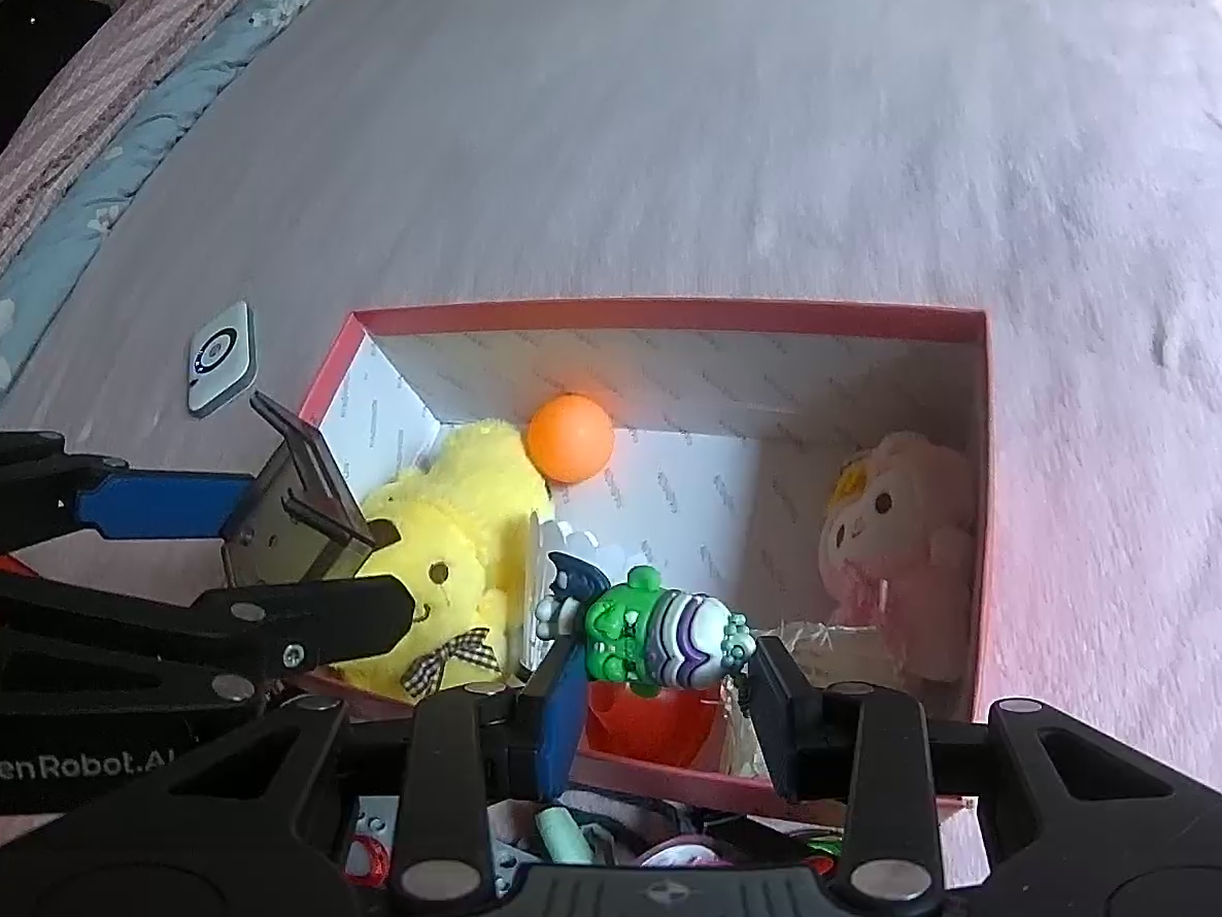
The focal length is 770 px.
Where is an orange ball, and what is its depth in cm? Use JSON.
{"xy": [571, 431], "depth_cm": 34.4}
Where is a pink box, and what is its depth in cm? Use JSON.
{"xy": [749, 399], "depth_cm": 33.1}
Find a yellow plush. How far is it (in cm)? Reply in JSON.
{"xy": [456, 515], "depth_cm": 30.3}
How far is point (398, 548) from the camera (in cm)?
28.0
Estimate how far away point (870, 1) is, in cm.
55.0
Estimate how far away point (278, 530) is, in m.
0.18
